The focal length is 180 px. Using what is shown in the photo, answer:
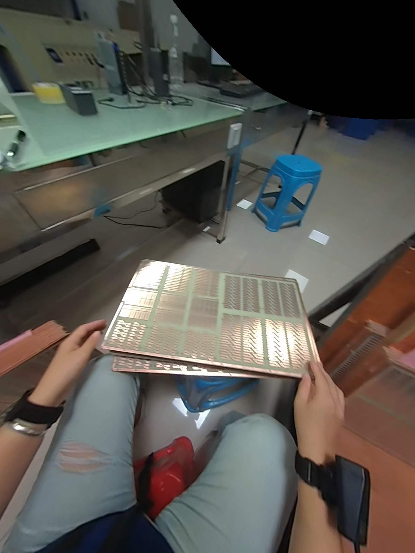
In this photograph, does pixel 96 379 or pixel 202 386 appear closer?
pixel 96 379

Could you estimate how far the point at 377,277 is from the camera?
447 mm

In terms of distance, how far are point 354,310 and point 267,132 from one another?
1.035 meters

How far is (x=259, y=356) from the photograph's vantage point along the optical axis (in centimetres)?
37.7

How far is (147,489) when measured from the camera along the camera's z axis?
42.0cm

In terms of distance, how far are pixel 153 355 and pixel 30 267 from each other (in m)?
0.989

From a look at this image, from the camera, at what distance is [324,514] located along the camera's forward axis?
0.748 ft

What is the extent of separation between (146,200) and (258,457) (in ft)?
5.013

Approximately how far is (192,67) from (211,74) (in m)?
0.139

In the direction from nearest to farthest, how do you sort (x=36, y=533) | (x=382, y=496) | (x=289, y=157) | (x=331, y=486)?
(x=331, y=486) → (x=36, y=533) → (x=382, y=496) → (x=289, y=157)

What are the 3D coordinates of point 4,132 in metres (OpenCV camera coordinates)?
(-0.489, -0.348, 0.424)

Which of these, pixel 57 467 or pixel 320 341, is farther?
pixel 320 341

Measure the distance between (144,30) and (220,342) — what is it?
1417mm

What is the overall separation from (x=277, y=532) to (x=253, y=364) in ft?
0.804

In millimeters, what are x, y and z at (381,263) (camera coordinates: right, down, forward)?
(458, -34, 464)

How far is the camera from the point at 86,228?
42.24 inches

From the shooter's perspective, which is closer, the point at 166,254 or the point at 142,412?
the point at 142,412

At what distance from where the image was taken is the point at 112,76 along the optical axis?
78.6cm

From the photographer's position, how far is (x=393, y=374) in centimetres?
38.6

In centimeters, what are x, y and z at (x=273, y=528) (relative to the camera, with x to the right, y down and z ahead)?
(10.5, 40.5, 28.2)

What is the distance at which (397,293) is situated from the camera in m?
0.416

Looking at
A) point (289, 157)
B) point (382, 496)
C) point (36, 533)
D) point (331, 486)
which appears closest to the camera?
point (331, 486)

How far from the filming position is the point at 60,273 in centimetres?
104.3
